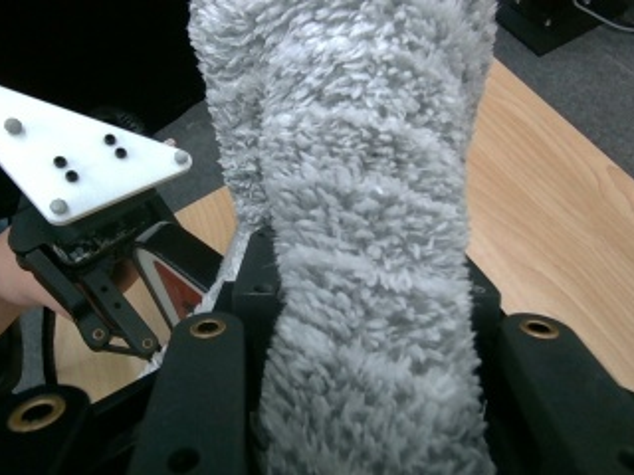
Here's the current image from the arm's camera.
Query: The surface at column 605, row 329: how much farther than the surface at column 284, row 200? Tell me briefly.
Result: That's about 11.1 inches.
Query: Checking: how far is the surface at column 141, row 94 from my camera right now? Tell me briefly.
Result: Close to 46.1 inches.
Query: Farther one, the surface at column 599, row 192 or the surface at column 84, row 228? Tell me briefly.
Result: The more distant is the surface at column 599, row 192.
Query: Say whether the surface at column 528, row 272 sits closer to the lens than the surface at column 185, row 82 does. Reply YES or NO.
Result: YES.
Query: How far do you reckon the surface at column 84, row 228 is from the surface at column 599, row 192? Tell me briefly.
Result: About 16.9 inches.
